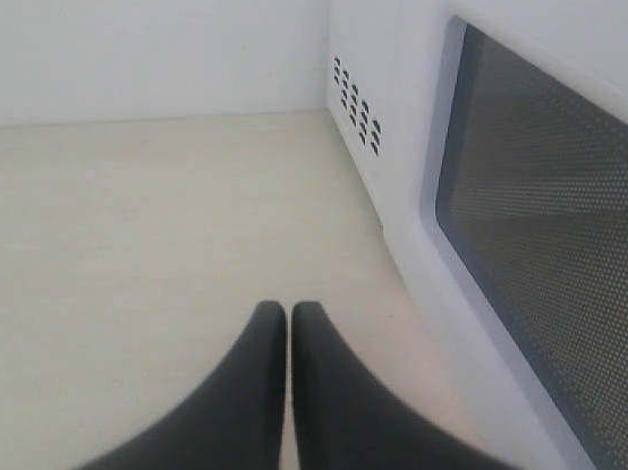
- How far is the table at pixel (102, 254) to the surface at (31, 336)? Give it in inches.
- ~3.6 inches
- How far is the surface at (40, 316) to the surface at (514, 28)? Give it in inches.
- ~13.5 inches
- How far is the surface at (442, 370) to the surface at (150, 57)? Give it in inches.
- ~17.8 inches
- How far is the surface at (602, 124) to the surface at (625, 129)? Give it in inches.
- ~0.5 inches
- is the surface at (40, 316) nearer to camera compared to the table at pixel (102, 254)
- Yes
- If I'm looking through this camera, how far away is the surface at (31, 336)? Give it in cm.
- ~36.8 centimeters
